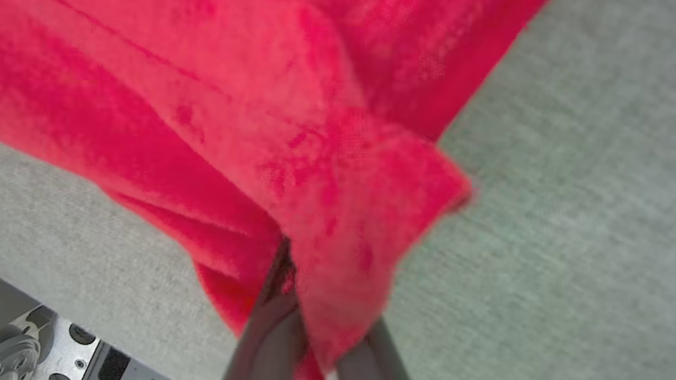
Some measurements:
From the camera's point of view, is point (188, 9) or point (84, 206) farther away?

point (84, 206)

Depth estimate for point (633, 328), please. In centimeters, please. Digits only.

9.6

Camera distance of point (620, 248) (centimeters)? Digits only.

9.2

How far from the camera would you say point (208, 235) is (centimeters)? Digits only.

10.0

camera to point (463, 156) distance pls
In centimeters, please. Digits only.

9.2

